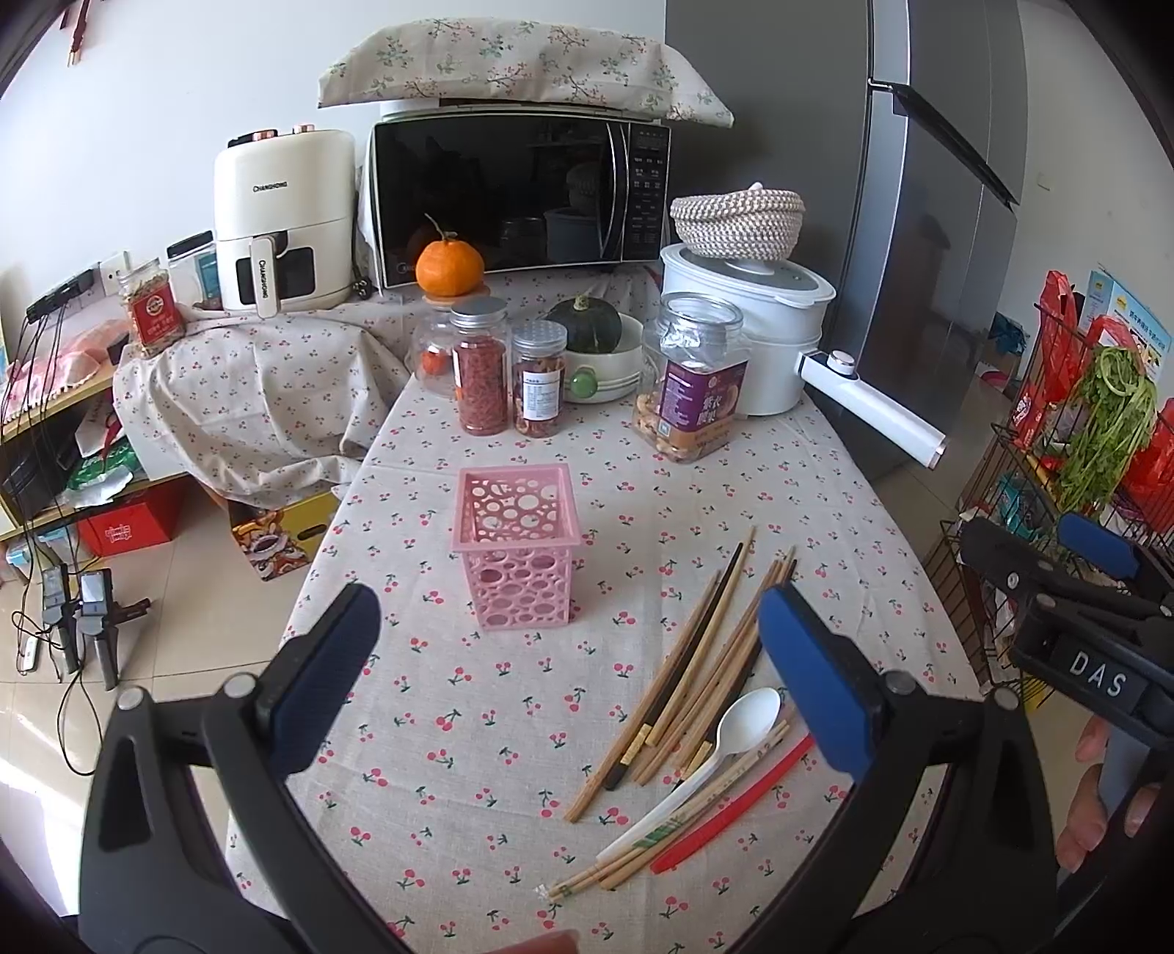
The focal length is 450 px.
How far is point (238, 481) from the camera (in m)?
0.583
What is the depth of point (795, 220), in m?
0.441
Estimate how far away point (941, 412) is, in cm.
88.6
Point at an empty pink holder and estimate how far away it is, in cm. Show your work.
Pixel: (518, 547)
Endpoints: (454, 551), (581, 543)
Apparent size = sqrt((581 - 454)**2 + (551 - 543)**2) = 127 px
Physical size ~ 7.4 cm
Distance = focal length * physical size / apparent size = 450 * 7.4 / 127 = 26.2 cm
